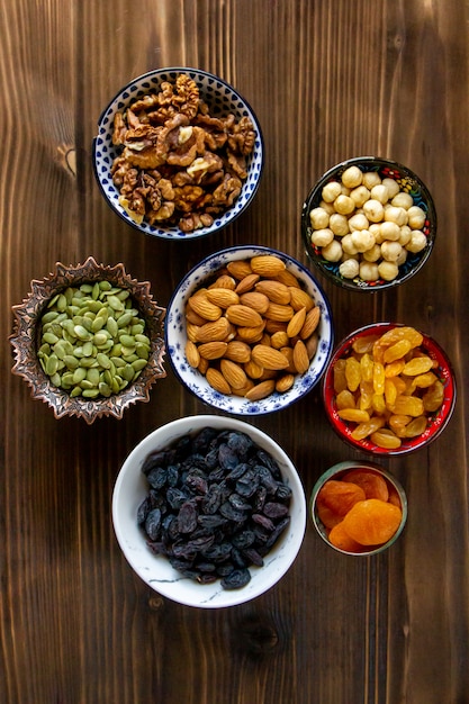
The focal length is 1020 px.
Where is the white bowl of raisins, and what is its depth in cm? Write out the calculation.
Pixel: (209, 512)
Edge pixels: (131, 453), (286, 570)
Size in pixels = √((286 - 131)² + (570 - 453)²) = 194 px
Actual size ≈ 12.7 cm
Distance = focal length · actual size / size in pixels = 1020 · 12.7 / 194 = 66.8 cm
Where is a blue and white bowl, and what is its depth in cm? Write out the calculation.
Pixel: (216, 105)
Edge pixels: (92, 147), (261, 143)
Size in pixels = √((261 - 92)² + (147 - 143)²) = 169 px
Actual size ≈ 11.3 cm
Distance = focal length · actual size / size in pixels = 1020 · 11.3 / 169 = 68.2 cm
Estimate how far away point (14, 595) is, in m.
0.72
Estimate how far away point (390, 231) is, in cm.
67.2
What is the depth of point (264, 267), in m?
0.68
